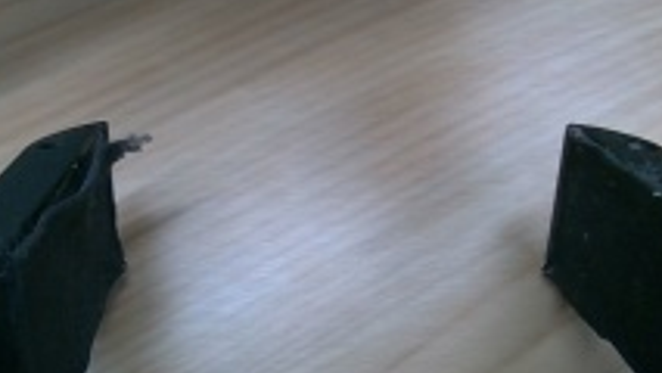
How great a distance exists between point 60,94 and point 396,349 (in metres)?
0.071

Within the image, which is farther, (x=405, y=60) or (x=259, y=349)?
(x=405, y=60)

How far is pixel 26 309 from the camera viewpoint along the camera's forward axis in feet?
0.207

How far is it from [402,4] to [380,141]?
0.095ft

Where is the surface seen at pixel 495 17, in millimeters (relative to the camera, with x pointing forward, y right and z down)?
(126, 30, -31)

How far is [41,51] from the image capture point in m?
0.118

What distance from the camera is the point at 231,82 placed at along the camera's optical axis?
0.386ft

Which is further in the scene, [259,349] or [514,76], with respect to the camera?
[514,76]

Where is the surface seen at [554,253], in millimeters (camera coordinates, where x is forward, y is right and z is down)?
(105, 33, 10)

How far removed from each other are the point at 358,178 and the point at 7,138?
2.37 inches

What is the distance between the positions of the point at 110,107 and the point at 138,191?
1.7cm

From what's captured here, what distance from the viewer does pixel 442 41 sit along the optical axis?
12.3 cm

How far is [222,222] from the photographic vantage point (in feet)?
0.354

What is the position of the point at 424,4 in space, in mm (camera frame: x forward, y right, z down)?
(126, 17, -34)

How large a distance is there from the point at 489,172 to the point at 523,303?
2.2 centimetres

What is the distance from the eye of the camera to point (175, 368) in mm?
99

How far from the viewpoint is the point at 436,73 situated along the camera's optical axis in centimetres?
12.1

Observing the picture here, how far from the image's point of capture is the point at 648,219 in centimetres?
7.5

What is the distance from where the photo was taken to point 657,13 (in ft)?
0.420

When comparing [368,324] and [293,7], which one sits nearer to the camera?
[368,324]

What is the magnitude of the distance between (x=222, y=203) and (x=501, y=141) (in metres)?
0.048
